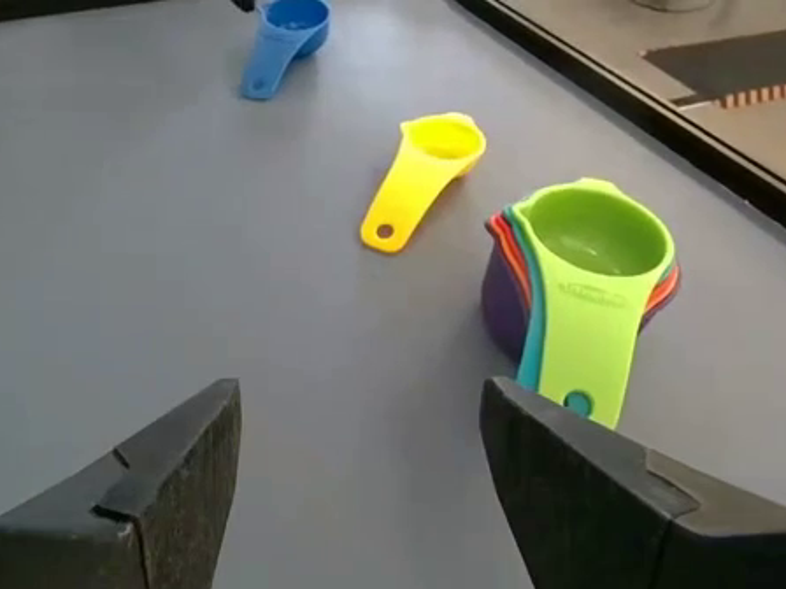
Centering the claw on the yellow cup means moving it 7.5 cm right and 2.1 cm up.
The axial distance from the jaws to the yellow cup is 32.9 cm.
